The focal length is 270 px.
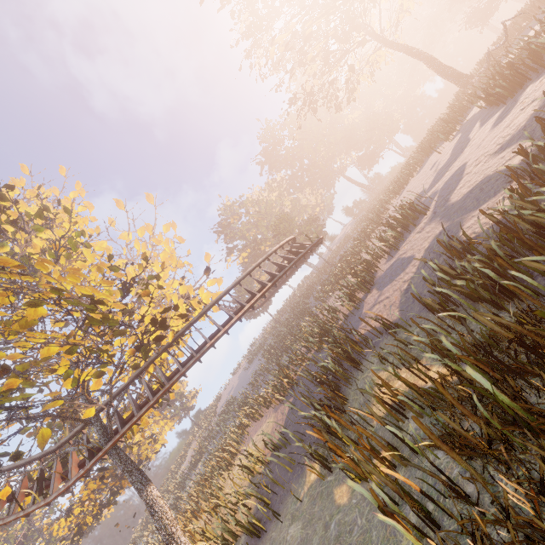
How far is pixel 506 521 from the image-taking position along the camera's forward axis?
2682mm

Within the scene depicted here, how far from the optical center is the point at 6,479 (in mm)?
12656

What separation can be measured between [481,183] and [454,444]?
9.99 metres

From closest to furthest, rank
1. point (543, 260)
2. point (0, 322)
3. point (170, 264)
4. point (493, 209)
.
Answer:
1. point (543, 260)
2. point (493, 209)
3. point (0, 322)
4. point (170, 264)

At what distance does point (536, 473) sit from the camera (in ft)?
9.53

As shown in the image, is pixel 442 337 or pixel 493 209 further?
pixel 493 209

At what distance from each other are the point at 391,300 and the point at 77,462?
1605 cm

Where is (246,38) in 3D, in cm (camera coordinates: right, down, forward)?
(-249, -2240, 2611)

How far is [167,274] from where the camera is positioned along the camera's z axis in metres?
14.8

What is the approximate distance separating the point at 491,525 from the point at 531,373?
6.47 feet

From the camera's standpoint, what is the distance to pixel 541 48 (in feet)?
34.5

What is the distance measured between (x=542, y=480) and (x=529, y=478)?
0.45m

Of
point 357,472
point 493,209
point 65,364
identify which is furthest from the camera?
point 65,364

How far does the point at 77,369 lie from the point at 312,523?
9.73 m

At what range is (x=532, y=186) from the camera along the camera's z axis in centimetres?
643

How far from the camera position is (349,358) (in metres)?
9.54

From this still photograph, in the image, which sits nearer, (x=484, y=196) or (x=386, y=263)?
(x=484, y=196)

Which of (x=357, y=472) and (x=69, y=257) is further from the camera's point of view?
(x=69, y=257)

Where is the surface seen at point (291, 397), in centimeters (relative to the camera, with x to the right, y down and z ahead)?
(109, 707, 1545)

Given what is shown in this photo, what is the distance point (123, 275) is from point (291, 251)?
412 inches

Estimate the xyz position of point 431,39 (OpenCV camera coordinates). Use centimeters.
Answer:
(2912, -4271, 4997)

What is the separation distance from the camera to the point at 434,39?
50.9 m

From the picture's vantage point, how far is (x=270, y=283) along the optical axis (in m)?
15.1
